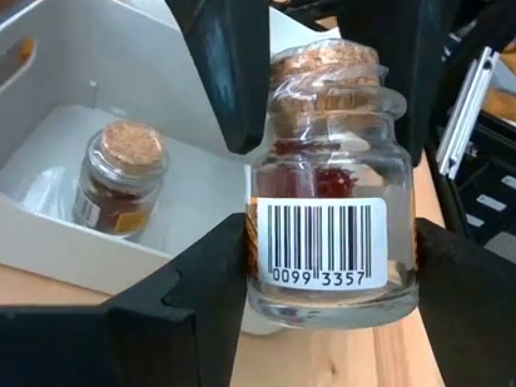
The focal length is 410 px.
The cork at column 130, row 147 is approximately 27 mm in width.
